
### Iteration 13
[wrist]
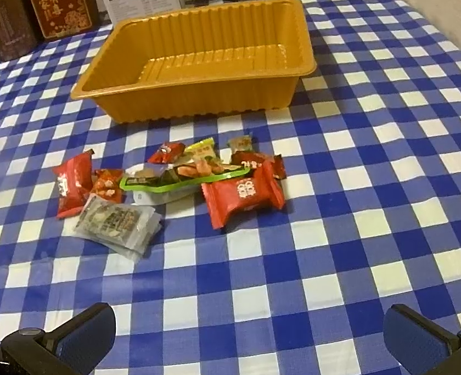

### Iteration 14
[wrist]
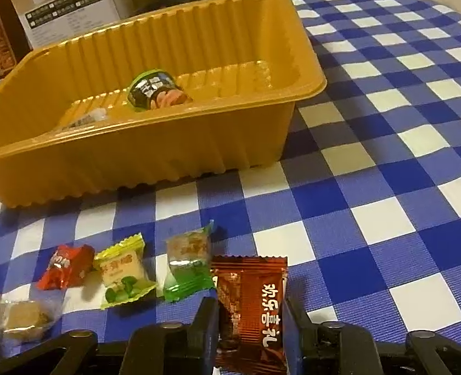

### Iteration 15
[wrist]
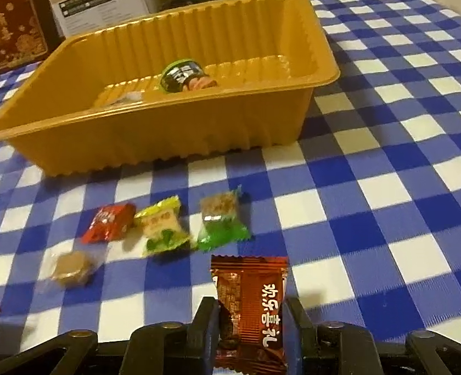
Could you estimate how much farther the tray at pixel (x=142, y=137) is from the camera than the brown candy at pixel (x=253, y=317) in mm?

146

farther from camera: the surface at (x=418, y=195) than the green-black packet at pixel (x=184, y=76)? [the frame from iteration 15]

no

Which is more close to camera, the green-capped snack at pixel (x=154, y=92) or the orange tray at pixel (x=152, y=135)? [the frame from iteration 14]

orange tray

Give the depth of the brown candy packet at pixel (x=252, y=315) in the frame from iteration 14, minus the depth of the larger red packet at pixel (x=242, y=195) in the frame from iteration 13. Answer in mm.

-202

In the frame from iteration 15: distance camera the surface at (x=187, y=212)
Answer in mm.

263

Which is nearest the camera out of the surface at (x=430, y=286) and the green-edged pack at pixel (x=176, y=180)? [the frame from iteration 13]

surface at (x=430, y=286)

